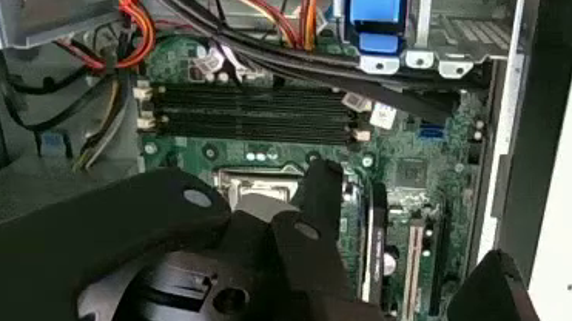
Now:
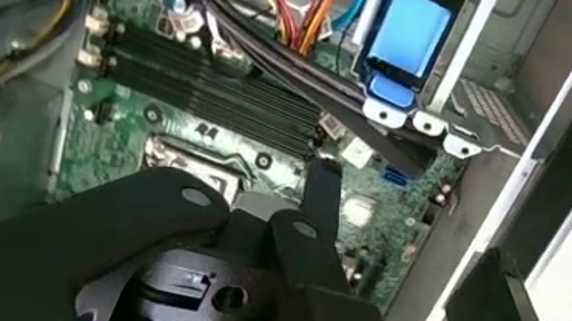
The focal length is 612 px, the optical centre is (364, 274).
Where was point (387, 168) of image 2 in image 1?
[422, 126]
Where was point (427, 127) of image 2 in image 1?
[420, 62]
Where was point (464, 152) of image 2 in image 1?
[459, 71]
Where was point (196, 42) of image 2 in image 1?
[224, 77]
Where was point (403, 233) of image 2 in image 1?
[456, 181]
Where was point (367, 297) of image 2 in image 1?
[445, 249]
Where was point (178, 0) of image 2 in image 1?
[198, 48]
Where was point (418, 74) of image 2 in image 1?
[395, 20]
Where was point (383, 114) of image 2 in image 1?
[379, 66]
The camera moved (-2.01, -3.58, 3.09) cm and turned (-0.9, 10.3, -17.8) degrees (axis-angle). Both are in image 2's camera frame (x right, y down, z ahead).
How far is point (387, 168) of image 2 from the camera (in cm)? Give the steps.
In image 1: (422, 126)
Lens distortion: small
Corrected for the turn = (422, 126) rotated by (0.9, -10.3, 17.8) degrees = (357, 125)
Parallax in y = 125 - 168 = -43 px
Pixels from centre = 125 - 274 = -149 px
Depth = (focal length * move down - pixels from centre * move ahead) / parallax = (612 * (-3.58) - (-149) * 3.09) / (-43) = (-2190.96 - (-460.41)) / (-43) = -1730.55 / (-43) = 40.2 cm
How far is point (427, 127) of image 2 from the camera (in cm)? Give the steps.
In image 1: (420, 62)
Lens distortion: small
Corrected for the turn = (420, 62) rotated by (0.9, -10.3, 17.8) degrees = (375, 64)
Parallax in y = 64 - 127 = -63 px
Pixels from centre = 64 - 274 = -210 px
Depth = (focal length * move down - pixels from centre * move ahead) / parallax = (612 * (-3.58) - (-210) * 3.09) / (-63) = (-2190.96 - (-648.9)) / (-63) = -1542.06 / (-63) = 24.5 cm
